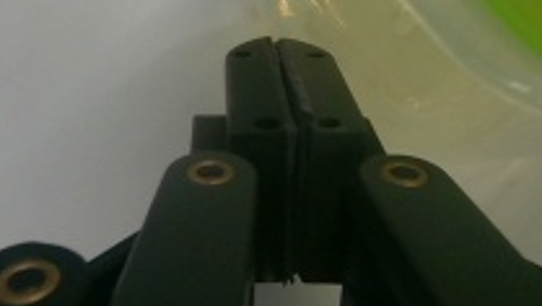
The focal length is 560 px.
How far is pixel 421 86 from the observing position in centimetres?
11.6

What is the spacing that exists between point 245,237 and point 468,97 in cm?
7.3

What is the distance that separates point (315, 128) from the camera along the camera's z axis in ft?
0.263

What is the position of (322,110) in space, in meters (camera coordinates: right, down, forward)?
(0.008, -0.007, 0.085)

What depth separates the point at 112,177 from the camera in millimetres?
106

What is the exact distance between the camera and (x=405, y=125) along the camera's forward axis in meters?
0.111

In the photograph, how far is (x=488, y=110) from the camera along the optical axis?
11.9 centimetres

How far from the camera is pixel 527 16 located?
0.437ft

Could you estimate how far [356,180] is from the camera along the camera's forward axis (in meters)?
0.077

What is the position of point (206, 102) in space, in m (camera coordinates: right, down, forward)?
(-0.013, -0.010, 0.114)

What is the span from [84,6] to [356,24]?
0.057 m

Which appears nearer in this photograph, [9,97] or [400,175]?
[400,175]

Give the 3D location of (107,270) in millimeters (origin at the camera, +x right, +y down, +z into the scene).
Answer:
(-19, 14, 66)

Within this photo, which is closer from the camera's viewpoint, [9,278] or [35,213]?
[9,278]

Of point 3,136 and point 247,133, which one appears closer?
point 247,133

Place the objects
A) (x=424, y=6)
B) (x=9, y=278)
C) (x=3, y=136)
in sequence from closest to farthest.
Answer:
(x=9, y=278) → (x=3, y=136) → (x=424, y=6)

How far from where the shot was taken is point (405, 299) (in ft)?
0.207

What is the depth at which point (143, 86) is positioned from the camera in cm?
11.2

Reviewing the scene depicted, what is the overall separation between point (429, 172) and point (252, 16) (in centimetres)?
5.6

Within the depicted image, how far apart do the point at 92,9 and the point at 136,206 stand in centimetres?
4.3

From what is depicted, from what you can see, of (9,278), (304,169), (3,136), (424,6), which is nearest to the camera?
(9,278)

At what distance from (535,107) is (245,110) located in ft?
0.229
